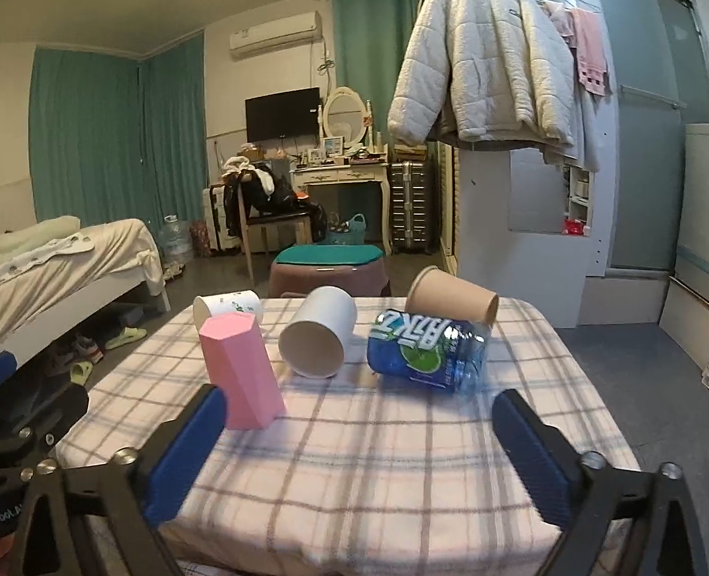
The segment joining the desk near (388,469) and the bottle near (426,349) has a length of 108 millimetres.
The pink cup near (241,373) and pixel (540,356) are 316 millimetres apart.
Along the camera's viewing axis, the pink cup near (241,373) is 249 millimetres out.
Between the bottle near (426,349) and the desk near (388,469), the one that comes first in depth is the desk.
